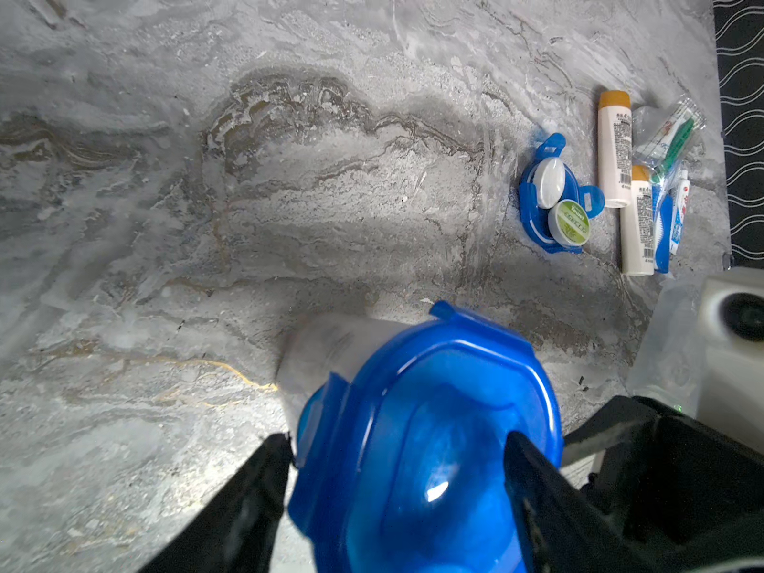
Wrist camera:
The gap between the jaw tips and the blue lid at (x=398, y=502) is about 14 mm.
